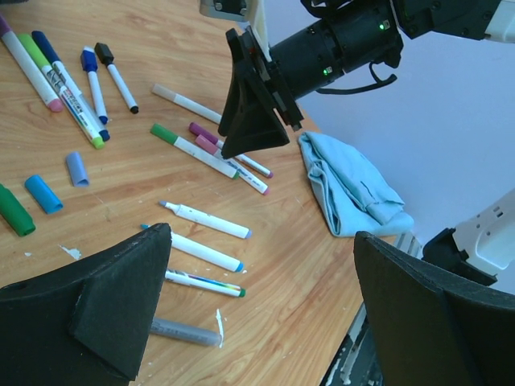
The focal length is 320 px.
Q1. Lateral shift needed to align the end effector with the dark blue pen cap @ (40, 190)?
a) right: 6.7 inches b) left: 6.7 inches
A1. b

Q2. Moving forward 4 inches along where it's aimed, does the hand stay short of the green cap @ (158, 130)?
a) Yes b) No
A2. a

Q3. How far ahead along the tool axis is the dark blue pen cap @ (40, 190) from the TCP?
a) 1.3 inches b) 2.8 inches
A3. b

Q4. Gripper needs to go left or right to reach the green cap @ (158, 130)?
a) left b) right
A4. a

